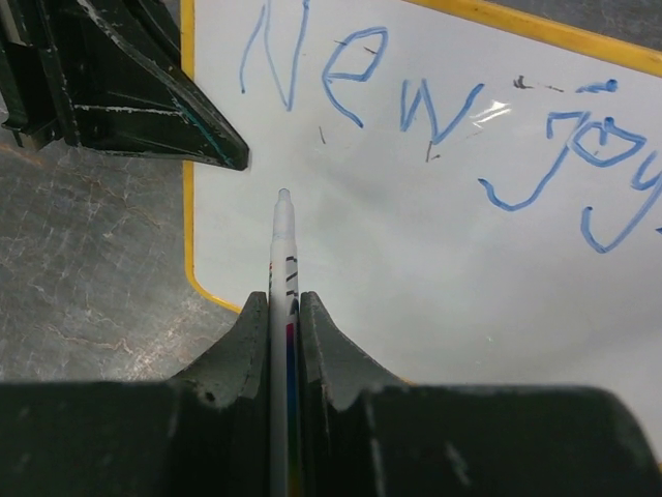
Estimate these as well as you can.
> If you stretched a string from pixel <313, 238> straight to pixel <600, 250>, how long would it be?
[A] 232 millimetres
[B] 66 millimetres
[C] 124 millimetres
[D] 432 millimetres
C
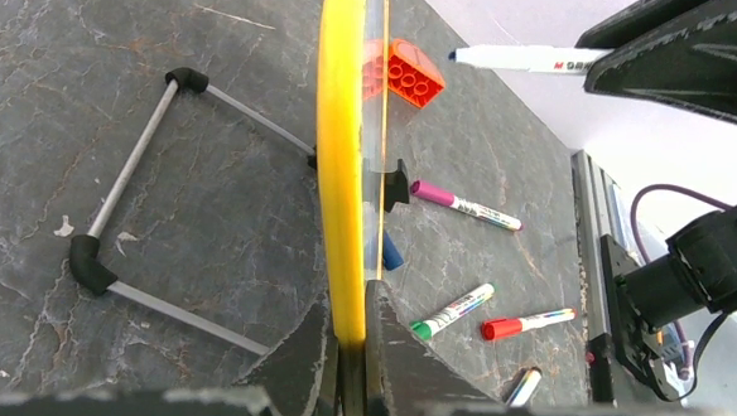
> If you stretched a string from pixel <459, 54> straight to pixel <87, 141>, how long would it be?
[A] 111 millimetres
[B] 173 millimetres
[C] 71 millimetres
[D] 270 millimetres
B
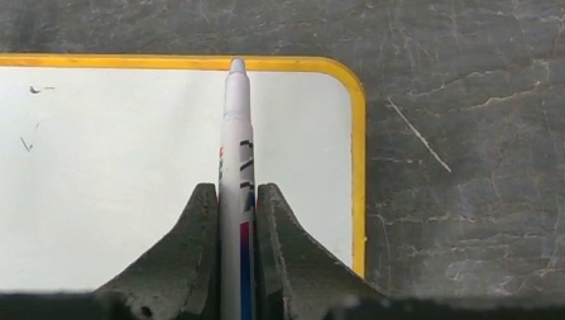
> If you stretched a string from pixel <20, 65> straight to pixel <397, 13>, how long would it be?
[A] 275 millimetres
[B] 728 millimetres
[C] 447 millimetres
A
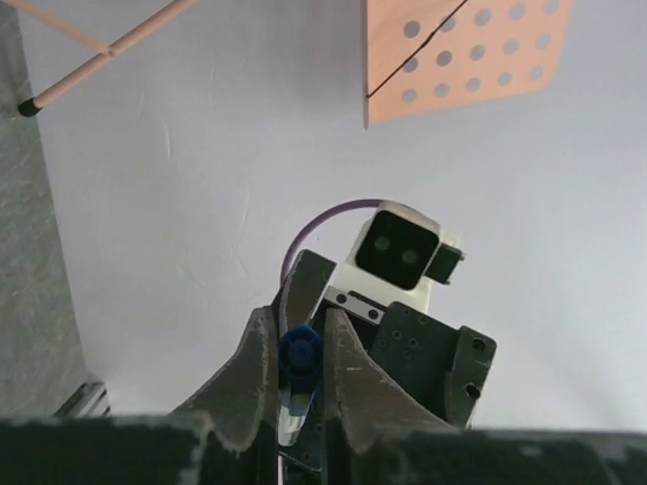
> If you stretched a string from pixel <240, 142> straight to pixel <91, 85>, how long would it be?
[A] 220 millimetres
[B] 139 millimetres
A
